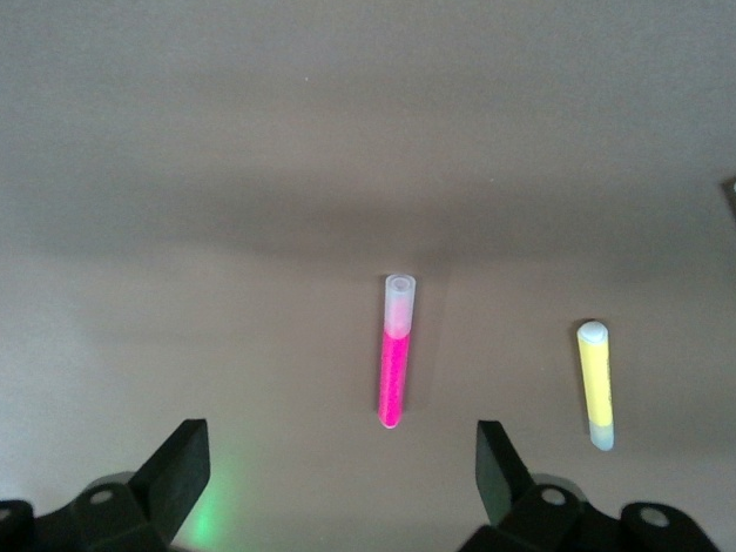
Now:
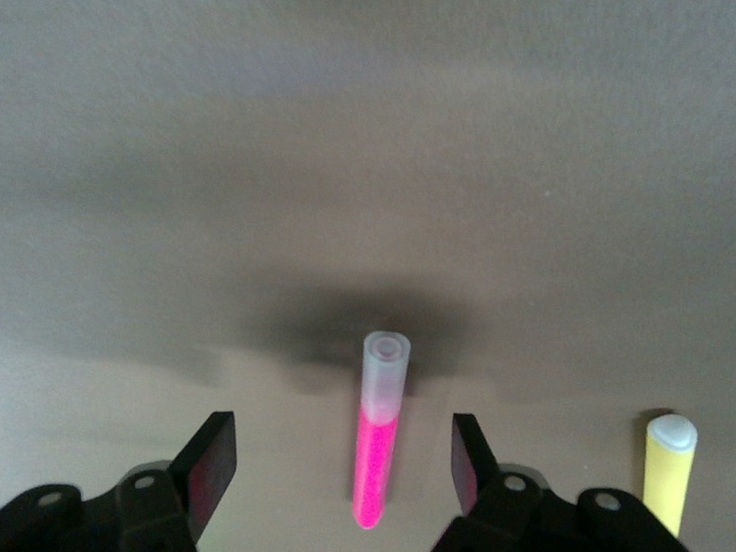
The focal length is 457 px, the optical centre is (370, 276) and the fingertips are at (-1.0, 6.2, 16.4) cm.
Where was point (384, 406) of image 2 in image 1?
[400, 325]
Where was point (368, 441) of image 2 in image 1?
[390, 352]
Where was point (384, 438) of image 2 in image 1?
[401, 348]
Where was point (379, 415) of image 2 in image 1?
[397, 331]
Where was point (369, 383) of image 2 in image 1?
[389, 309]
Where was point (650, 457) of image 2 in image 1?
[582, 352]
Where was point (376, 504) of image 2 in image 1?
[396, 405]
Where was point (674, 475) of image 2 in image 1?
[597, 362]
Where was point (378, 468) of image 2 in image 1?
[397, 373]
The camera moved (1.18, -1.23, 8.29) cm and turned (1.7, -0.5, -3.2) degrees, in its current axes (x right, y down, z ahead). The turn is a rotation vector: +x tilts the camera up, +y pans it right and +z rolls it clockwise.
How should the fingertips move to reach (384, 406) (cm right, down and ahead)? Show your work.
In image 1: (400, 325)
Lens distortion: small
With the camera's turn undone = (400, 325) rotated by (-1.7, 0.5, 3.2) degrees = (401, 341)
Shift in y = 341 - 406 = -65 px
Pixels from centre = 341 - 276 = 65 px
Depth = (focal length × move down - pixels from centre × move ahead) / shift = (457 × (-1.23) - 65 × 8.29) / (-65) = (-562.11 - 538.85) / (-65) = -1100.96 / (-65) = 16.9 cm
Right of the camera = (x - centre x) × depth / focal length = (384 - 370) × 16.9 / 457 = 0.5 cm
Down from the camera = (y - centre y) × depth / focal length = (406 - 276) × 16.9 / 457 = 4.8 cm
From the fingertips = (right, down, depth) - fingertips = (0.5, 4.8, 16.9) - (-1.0, 6.2, 16.4) = (1.5, -1.4, 0.5) cm
Between the fingers? maybe
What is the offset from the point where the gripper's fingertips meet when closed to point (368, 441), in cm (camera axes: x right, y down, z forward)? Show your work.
In image 1: (390, 352)
Lens distortion: small
With the camera's turn undone = (390, 352) rotated by (-1.7, 0.5, 3.2) degrees = (389, 367)
Shift in y = 367 - 441 = -74 px
Pixels from centre = 367 - 276 = 91 px
Depth = (focal length × move down - pixels from centre × move ahead) / shift = (457 × (-1.23) - 91 × 8.29) / (-74) = (-562.11 - 754.39) / (-74) = -1316.5 / (-74) = 17.8 cm
Right of the camera = (x - centre x) × depth / focal length = (368 - 370) × 17.8 / 457 = -0.1 cm
Down from the camera = (y - centre y) × depth / focal length = (441 - 276) × 17.8 / 457 = 6.4 cm
From the fingertips = (right, down, depth) - fingertips = (-0.1, 6.4, 17.8) - (-1.0, 6.2, 16.4) = (0.9, 0.2, 1.4) cm
Between the fingers? maybe
